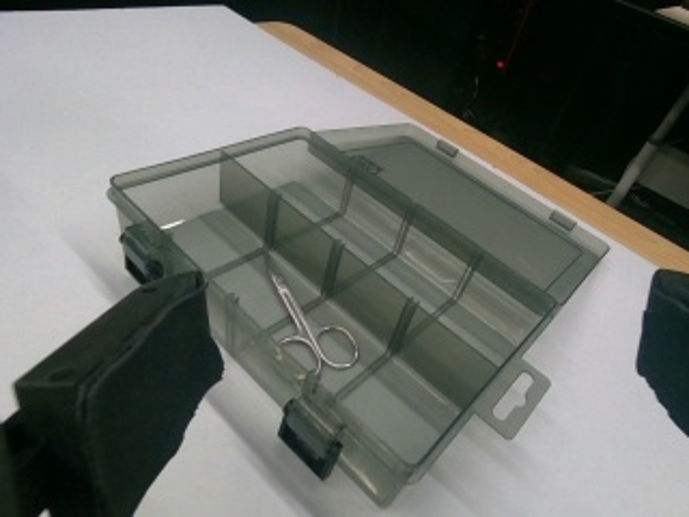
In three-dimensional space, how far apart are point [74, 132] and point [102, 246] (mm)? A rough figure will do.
119
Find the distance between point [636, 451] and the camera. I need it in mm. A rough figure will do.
223
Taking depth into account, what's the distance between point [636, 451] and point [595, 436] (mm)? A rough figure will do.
22
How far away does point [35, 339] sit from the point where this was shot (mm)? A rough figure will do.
210
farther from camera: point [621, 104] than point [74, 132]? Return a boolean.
True
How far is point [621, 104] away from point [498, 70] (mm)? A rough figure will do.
508
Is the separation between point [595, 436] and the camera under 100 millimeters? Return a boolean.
False
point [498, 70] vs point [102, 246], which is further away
point [498, 70]
